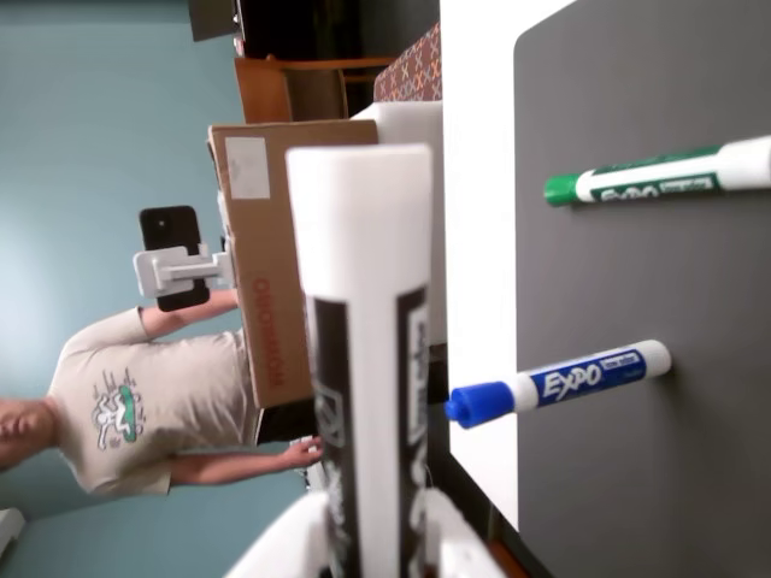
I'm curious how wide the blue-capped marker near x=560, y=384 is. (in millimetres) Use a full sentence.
Width-wise, the blue-capped marker near x=560, y=384 comes in at 15 millimetres.
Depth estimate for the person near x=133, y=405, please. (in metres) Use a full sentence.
Measured from the camera, the person near x=133, y=405 is 0.997 metres away.
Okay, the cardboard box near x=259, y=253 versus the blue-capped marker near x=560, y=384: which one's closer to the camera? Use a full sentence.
The nearer to the camera, of the cardboard box near x=259, y=253 and the blue-capped marker near x=560, y=384, is the blue-capped marker.
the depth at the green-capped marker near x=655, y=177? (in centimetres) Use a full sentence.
In camera coordinates, the green-capped marker near x=655, y=177 has a depth of 18.5 centimetres.
